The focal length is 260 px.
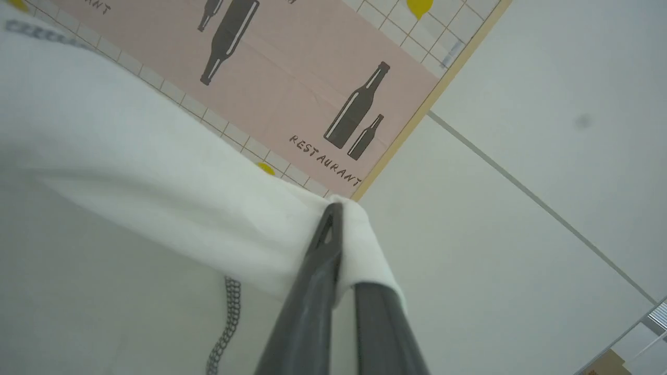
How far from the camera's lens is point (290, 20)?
45.9 cm

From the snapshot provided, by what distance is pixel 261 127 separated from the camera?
0.514 metres

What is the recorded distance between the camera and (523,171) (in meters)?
0.680

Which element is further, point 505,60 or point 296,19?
point 505,60

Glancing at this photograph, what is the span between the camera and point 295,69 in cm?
48.3

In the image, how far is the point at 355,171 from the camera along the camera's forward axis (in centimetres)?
54.1

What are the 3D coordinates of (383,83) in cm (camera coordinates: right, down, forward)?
(9.8, -19.9, 49.2)

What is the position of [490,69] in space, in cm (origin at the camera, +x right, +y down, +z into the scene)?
(37.2, -27.5, 59.4)

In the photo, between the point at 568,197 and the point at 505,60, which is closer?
the point at 505,60

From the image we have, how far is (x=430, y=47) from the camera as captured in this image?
18.64 inches

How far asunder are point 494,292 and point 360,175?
662 millimetres

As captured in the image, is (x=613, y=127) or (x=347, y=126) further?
(x=613, y=127)

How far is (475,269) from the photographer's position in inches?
31.45

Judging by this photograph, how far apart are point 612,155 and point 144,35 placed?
1143 mm

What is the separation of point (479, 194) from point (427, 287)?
1.103 feet

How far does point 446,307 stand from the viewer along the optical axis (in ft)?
2.757

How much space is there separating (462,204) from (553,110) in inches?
12.73

